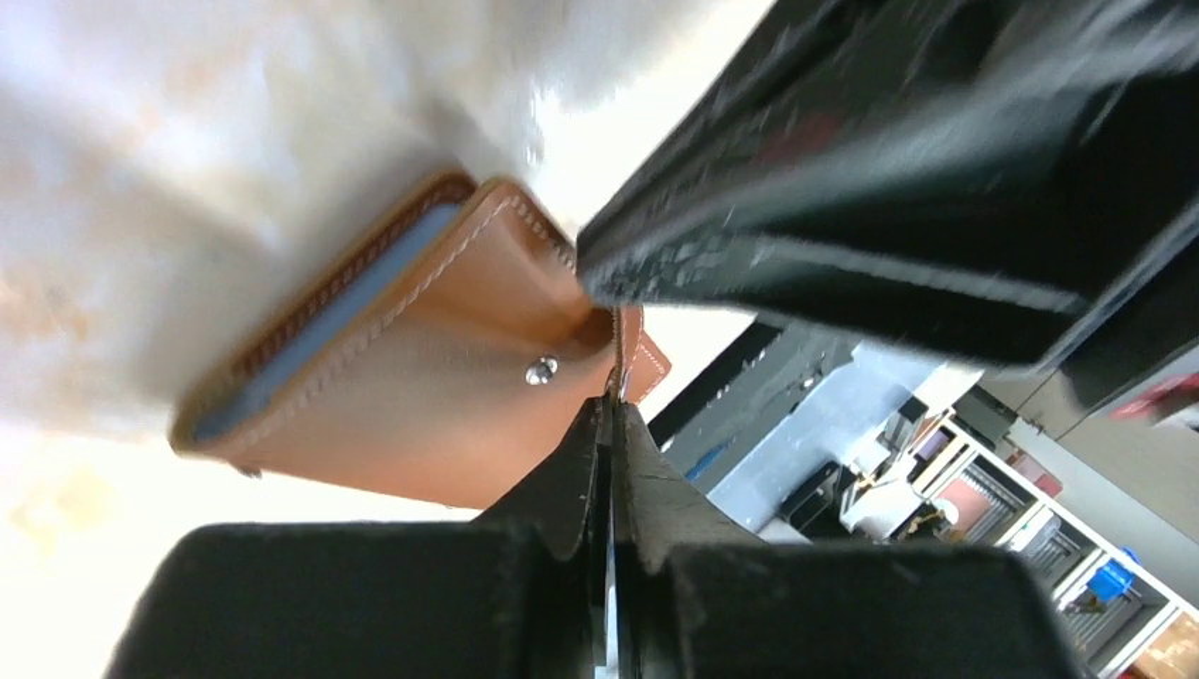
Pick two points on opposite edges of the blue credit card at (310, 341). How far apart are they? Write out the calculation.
Physical size ≈ 6.8 cm
Edges: (200, 441), (459, 207)
Size in pixels = √((459 − 200)² + (441 − 207)²) = 349 px
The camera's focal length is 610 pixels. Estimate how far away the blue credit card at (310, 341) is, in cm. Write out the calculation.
Distance = focal length × physical size ÷ size in pixels = 610 × 6.8 ÷ 349 = 11.9 cm
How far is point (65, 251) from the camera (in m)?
0.087
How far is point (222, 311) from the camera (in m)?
0.108
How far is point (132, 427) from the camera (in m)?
0.111
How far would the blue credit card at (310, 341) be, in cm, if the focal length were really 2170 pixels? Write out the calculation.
Distance = focal length × physical size ÷ size in pixels = 2170 × 6.8 ÷ 349 = 42.3 cm
